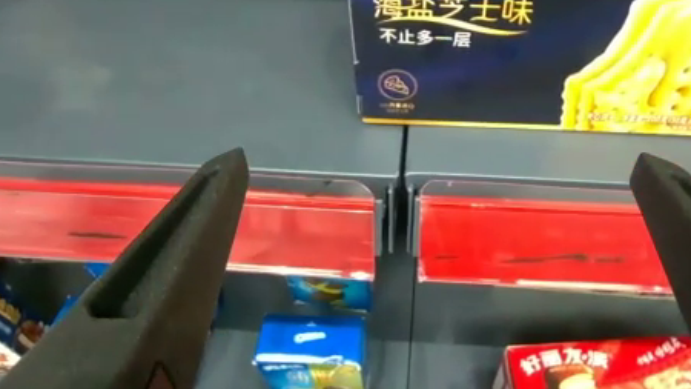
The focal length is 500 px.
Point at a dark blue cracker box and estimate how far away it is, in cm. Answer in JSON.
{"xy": [309, 360], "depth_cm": 44.5}
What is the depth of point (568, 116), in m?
0.22
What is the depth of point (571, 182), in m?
0.21
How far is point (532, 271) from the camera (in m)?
0.21
